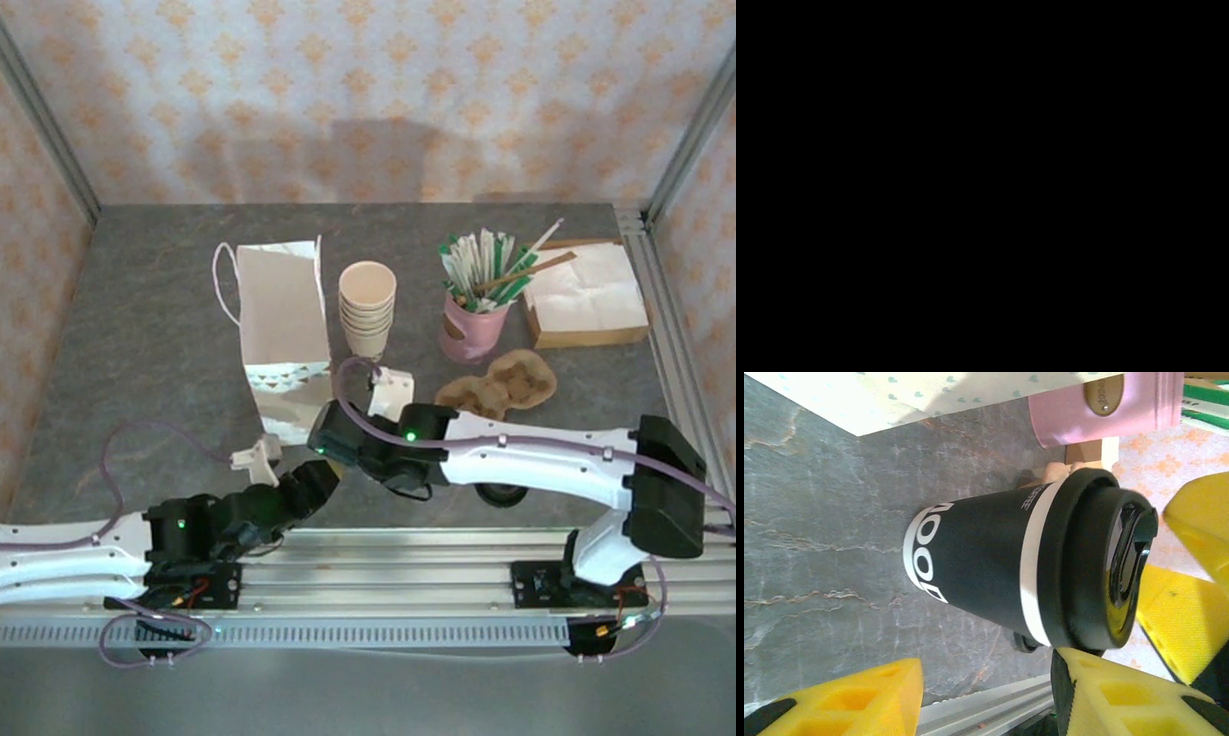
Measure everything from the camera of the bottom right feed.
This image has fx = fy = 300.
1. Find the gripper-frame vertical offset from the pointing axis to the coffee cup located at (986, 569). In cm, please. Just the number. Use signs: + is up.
0.7
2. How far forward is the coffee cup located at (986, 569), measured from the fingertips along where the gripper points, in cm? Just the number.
5.0
